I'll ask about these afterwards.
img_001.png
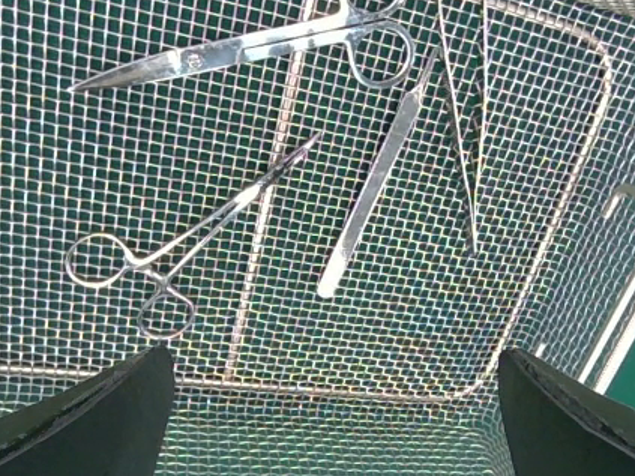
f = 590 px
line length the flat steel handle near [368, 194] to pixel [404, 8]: 81 mm
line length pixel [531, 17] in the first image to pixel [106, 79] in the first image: 178 mm
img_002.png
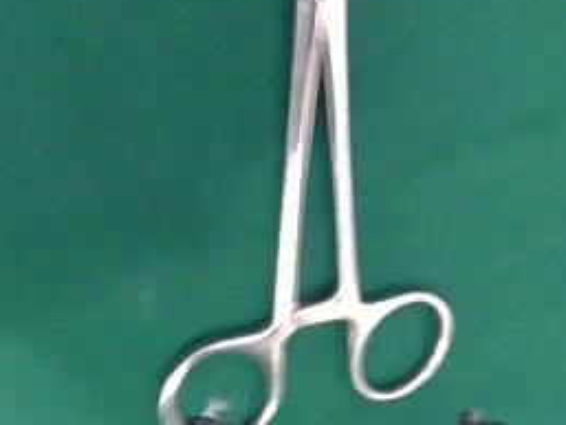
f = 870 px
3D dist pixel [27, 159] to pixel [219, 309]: 51 mm
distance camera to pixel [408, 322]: 204 mm
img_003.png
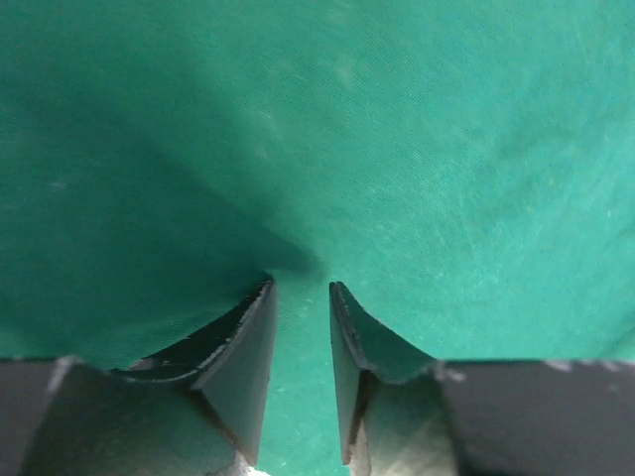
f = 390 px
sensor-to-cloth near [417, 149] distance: 146 mm
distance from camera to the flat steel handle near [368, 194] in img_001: 278 mm
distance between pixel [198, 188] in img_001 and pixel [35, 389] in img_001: 132 mm
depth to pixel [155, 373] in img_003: 65 mm
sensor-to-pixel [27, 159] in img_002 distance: 152 mm
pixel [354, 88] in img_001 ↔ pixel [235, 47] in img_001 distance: 53 mm
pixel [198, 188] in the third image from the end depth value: 266 mm
